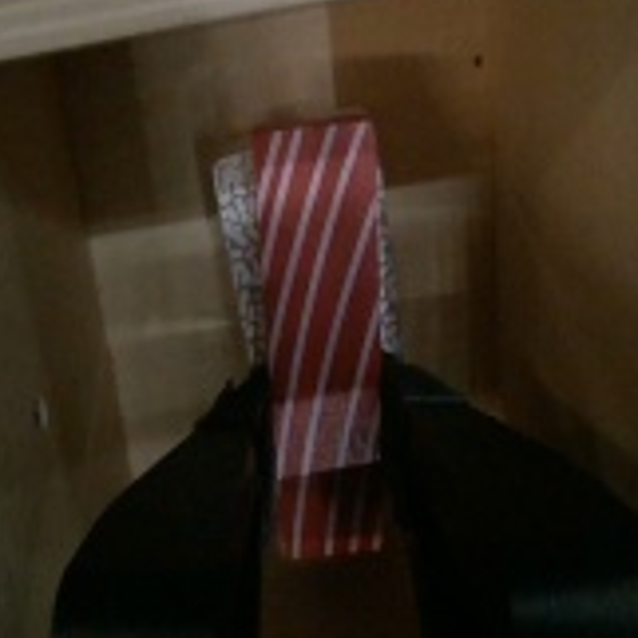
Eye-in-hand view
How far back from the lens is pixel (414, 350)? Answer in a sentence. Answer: I'd estimate 168 millimeters.
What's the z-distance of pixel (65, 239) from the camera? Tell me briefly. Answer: About 145 millimeters.
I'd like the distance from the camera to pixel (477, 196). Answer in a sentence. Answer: The depth is 159 millimeters.
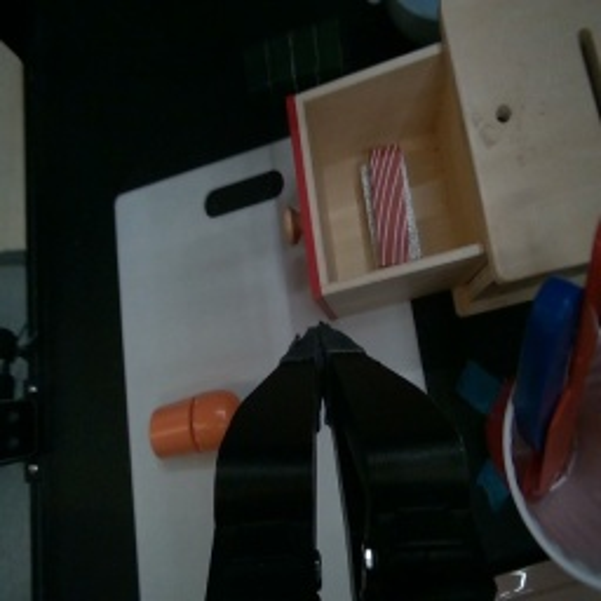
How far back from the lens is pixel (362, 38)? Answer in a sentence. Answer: I'd estimate 387 millimeters.
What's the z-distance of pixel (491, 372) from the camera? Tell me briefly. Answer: About 296 millimeters.
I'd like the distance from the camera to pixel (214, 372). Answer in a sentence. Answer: The depth is 351 millimeters.
